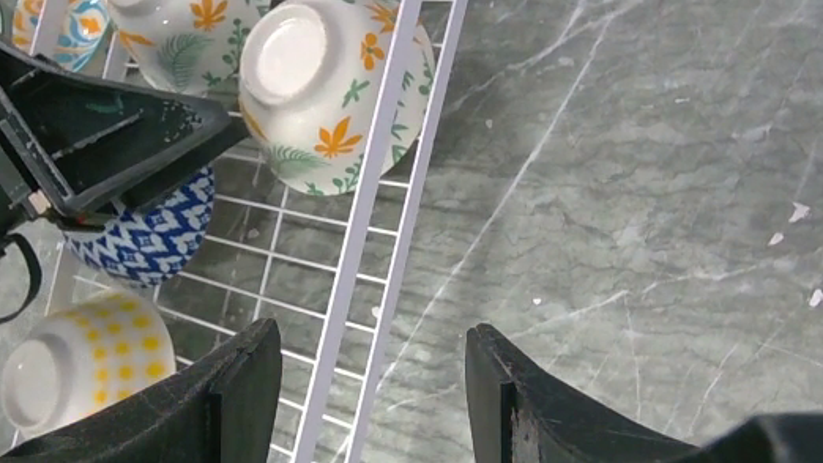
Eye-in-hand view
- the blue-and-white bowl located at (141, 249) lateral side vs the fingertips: left
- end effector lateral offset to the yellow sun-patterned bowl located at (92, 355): 6.7 in to the left
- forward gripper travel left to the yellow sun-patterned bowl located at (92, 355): 3.9 in
